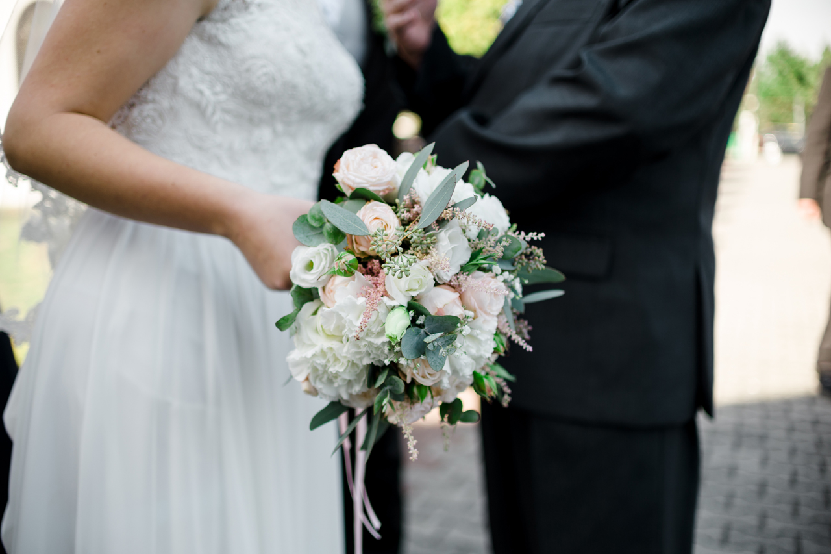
What's the minimum gripper opening that fits around the bridal bouquet in m? Leave out the unit.
0.275
how far away is the pink astilbe located at (x=371, y=292) from the bridal bouquet located at (x=409, y=293)
Answer in m. Leave out the unit.
0.031
Quick one: depth of the pink astilbe located at (x=371, y=292) in m? Leave out the unit.
0.625
Depth to the bridal bouquet, please. Answer in m. Leave out the unit.
0.624
